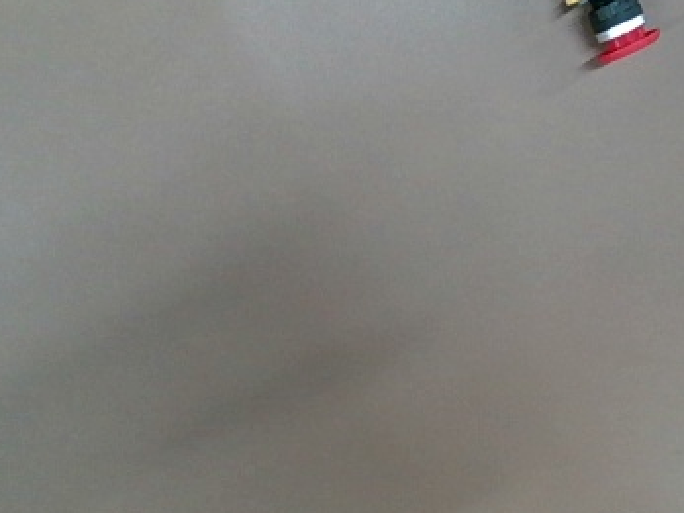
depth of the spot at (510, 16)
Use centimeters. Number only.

43.1

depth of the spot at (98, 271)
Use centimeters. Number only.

47.8

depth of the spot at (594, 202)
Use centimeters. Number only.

46.3

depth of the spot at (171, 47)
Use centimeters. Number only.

43.9

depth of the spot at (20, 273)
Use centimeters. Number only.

47.9

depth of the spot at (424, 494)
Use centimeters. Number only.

52.4

